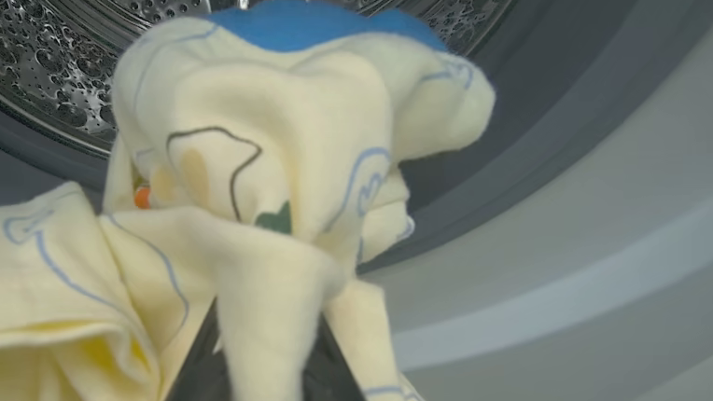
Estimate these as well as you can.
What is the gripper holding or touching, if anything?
A pale yellow patterned cloth

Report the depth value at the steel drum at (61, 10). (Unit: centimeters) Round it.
38 cm

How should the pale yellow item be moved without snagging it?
Keep a firm grip on the soft fabric and move it slowly, keeping loose folds clear of the rim.

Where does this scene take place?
It is at the round opening of what looks like a front-loading washer or dryer.

